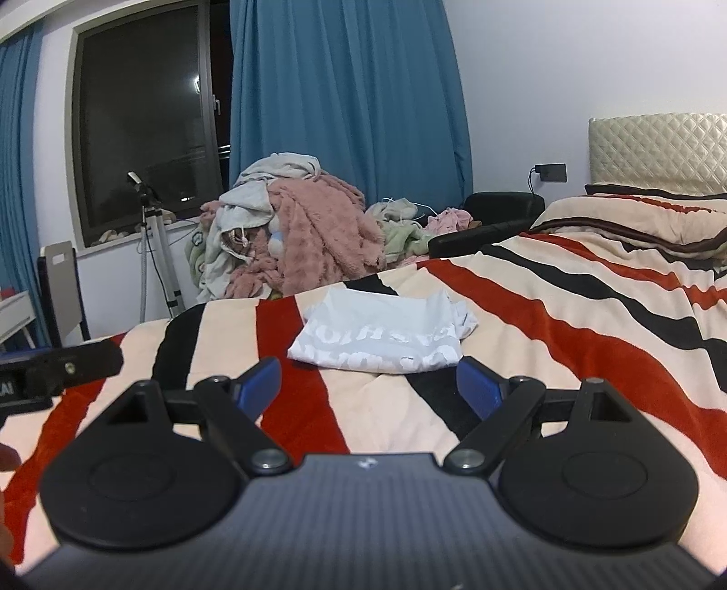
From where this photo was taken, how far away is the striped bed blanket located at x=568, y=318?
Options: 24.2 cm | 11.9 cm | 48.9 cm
48.9 cm

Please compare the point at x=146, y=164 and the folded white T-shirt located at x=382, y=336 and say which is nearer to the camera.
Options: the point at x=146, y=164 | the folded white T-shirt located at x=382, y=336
the folded white T-shirt located at x=382, y=336

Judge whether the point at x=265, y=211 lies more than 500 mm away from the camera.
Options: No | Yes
Yes

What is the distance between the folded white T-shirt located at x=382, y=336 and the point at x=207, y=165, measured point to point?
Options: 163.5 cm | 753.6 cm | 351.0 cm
163.5 cm

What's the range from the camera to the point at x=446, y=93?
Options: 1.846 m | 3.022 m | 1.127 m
1.846 m

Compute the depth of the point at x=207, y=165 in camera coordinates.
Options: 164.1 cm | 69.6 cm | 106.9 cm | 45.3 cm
164.1 cm

